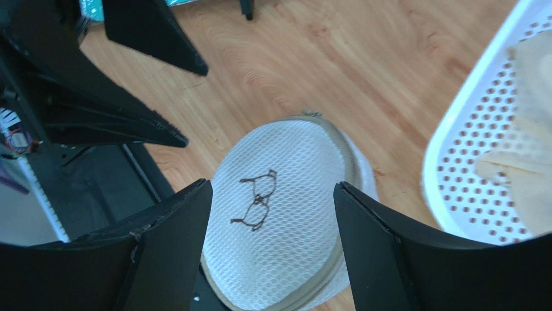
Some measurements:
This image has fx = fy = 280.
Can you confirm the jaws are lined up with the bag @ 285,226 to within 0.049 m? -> Nope
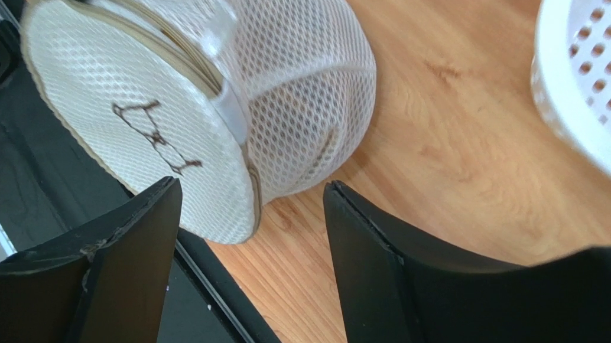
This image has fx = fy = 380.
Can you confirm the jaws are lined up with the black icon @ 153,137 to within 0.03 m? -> Nope
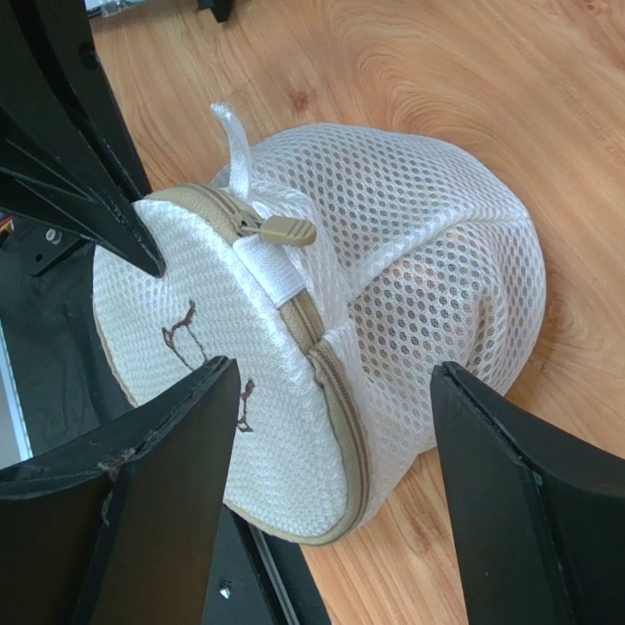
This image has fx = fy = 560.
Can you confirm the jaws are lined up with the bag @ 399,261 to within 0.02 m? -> Nope
